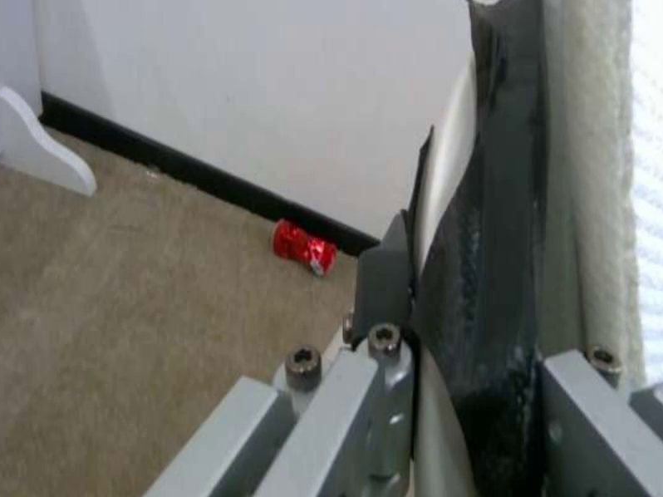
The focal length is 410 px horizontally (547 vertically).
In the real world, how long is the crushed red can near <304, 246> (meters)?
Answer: 0.132 meters.
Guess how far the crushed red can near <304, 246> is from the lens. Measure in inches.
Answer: 34.0 inches.
